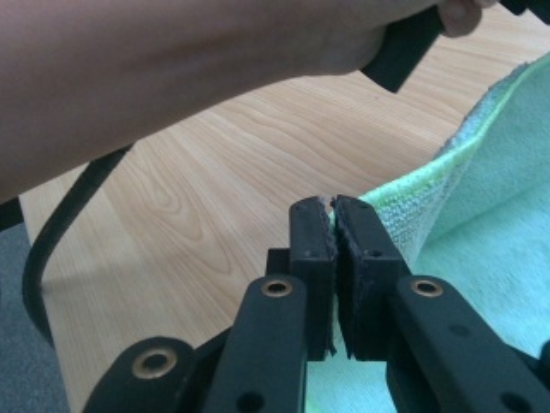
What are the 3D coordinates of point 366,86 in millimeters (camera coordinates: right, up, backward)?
(92, 119, -367)

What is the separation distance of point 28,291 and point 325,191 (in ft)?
0.68

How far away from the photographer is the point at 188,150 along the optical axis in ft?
1.12

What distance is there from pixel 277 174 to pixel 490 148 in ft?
0.49

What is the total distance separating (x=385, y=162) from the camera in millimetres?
273

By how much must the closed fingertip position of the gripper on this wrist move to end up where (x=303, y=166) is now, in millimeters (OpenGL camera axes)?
(7, 38, -178)

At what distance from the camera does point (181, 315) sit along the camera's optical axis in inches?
8.29

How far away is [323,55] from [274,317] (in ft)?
0.43

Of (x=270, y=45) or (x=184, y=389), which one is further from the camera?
(x=270, y=45)

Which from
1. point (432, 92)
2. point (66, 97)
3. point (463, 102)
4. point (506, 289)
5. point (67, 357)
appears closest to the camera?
point (66, 97)

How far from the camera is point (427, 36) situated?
16.1 centimetres

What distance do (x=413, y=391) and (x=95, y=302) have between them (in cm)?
21.6

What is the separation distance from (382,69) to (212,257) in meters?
0.15

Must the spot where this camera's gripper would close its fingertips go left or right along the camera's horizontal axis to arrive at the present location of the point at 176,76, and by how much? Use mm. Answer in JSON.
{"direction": "left", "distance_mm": 54}

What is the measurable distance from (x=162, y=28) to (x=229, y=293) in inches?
5.50

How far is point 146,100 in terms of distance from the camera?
15.0 cm

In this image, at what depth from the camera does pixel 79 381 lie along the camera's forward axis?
0.20m

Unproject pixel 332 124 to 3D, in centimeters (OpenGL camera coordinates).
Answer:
(5.1, 7.2, -32.5)

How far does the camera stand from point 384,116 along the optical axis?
32.0cm

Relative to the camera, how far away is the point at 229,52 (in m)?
0.15

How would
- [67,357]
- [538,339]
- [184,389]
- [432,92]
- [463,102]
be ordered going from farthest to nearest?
[432,92], [463,102], [67,357], [538,339], [184,389]

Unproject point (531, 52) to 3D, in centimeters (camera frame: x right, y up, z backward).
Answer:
(25.6, 15.3, -35.4)

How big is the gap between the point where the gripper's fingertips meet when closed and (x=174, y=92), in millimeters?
85

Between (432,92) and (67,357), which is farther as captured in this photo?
(432,92)

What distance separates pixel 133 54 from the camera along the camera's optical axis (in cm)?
13.6

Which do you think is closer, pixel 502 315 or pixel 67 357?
pixel 502 315

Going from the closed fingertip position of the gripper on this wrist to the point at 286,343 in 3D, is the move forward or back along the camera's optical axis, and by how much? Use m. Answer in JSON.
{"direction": "back", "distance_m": 0.056}
